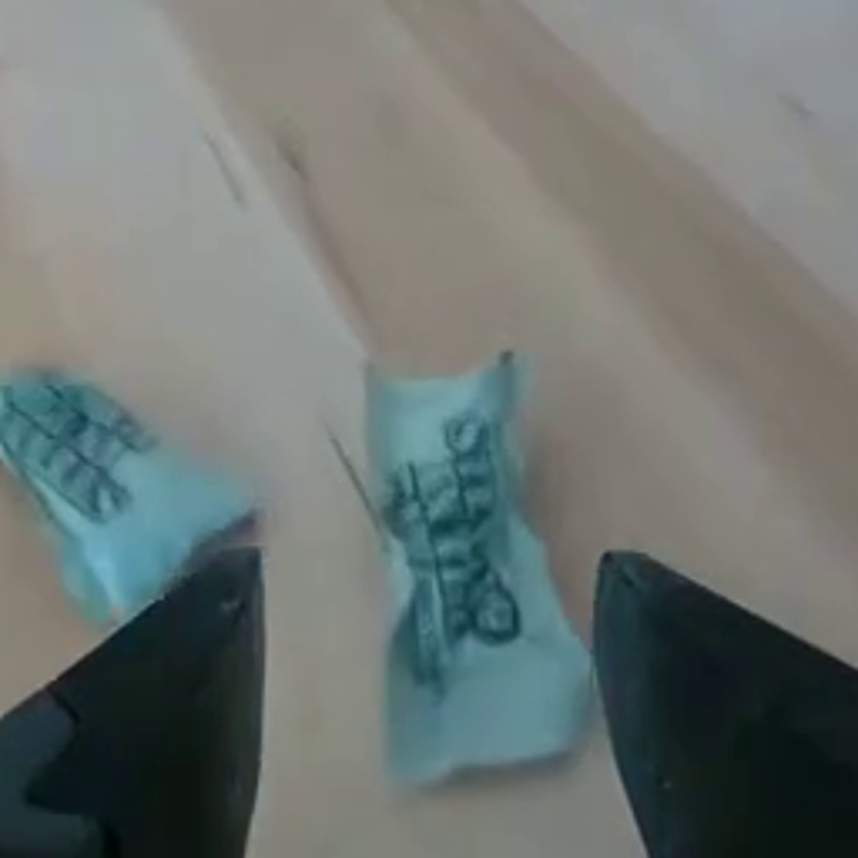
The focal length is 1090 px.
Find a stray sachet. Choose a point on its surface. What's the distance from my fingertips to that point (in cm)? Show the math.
Where the fingertips would meet: at (436, 598), depth ~ 11.0 cm
Stray sachet: at (484, 651), depth ~ 13.9 cm
Forward = object depth - fingertip depth = 13.9 - 11.0 = 2.9 cm
Right of the fingertips ~ 0.9 cm
Down from the fingertips ~ 1.2 cm
Straight-line distance = sqrt(forward**2 + right**2 + down**2) = sqrt(2.9**2 + 0.9**2 + 1.2**2) = 3.3 cm
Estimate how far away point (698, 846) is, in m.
0.083
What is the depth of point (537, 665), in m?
0.138
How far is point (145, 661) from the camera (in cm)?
7.9
